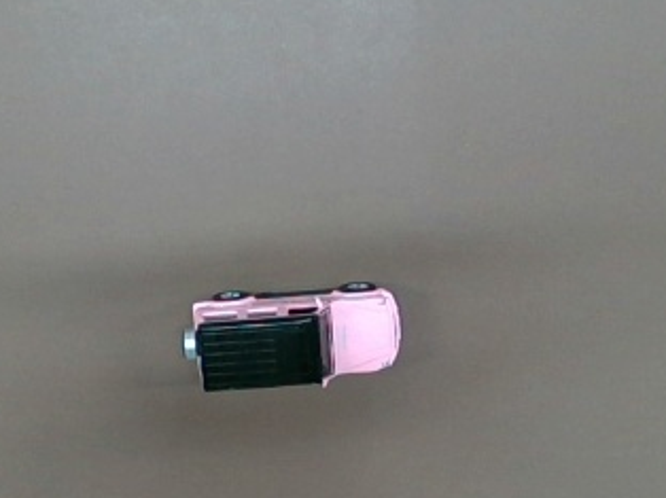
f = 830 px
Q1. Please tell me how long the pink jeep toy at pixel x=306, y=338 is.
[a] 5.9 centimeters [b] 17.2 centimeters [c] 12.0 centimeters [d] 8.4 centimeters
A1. c

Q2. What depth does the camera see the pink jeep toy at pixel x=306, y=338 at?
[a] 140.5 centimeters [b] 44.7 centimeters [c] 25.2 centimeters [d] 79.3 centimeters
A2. b

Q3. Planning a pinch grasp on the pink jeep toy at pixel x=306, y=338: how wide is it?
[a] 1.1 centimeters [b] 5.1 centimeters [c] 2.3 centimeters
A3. b

